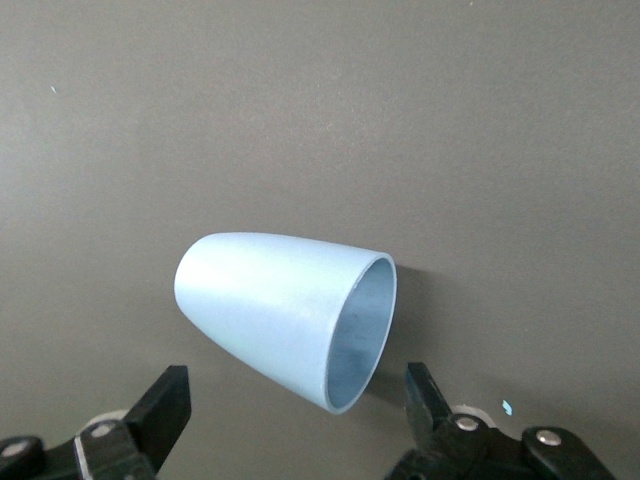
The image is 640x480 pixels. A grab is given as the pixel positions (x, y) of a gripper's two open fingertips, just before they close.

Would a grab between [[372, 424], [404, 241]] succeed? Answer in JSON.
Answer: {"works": false, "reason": "slips"}

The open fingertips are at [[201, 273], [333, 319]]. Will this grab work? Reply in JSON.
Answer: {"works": false, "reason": "too_narrow"}

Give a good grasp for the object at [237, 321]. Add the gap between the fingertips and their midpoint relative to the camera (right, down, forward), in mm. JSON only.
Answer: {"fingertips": [[262, 377], [289, 217]], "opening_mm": 86, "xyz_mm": [-25, 29, 202]}

